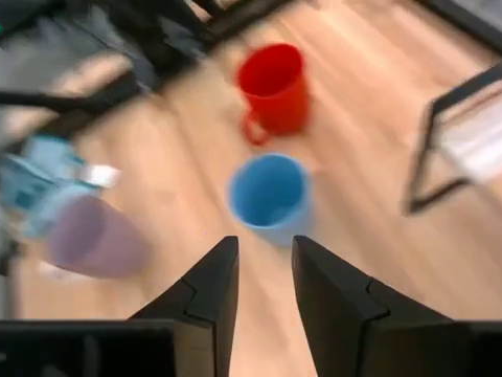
To line the gripper up with the red mug, it needs to move 0.033 m right.
The straight-line distance between the gripper tips and the light-blue cup at x=269, y=192 is 0.273 m.
The fingertips would come level with the red mug after a forward move of 0.371 m.
